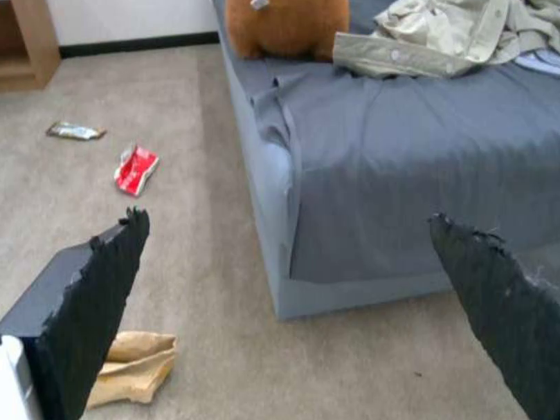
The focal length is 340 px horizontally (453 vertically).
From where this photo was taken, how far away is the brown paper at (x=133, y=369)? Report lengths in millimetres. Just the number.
575

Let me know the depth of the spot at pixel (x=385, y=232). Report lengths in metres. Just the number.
0.550

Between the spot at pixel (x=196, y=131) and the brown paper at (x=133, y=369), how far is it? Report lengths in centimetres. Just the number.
77.8

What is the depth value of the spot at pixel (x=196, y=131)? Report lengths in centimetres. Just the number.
122.5

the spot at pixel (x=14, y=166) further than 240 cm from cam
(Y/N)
N

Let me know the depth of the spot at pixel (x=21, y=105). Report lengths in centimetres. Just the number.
133.8

